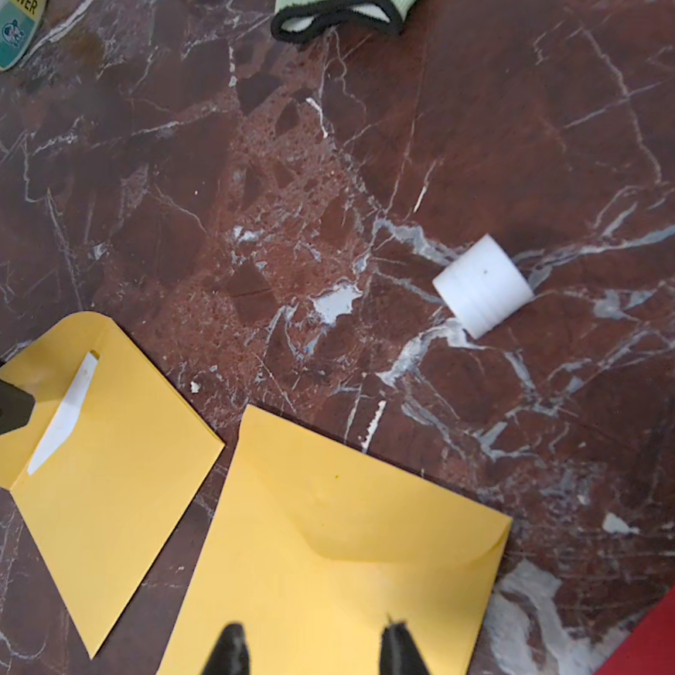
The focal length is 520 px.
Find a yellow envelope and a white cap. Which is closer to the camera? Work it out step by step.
Yellow envelope: at (340, 546), depth ≈ 18.5 cm
White cap: at (485, 288), depth ≈ 16.0 cm
Depths: 16.0 < 18.5
Closer to the camera: white cap
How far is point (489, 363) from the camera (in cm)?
17.5
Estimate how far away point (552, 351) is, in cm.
16.6
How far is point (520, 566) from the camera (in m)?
0.15
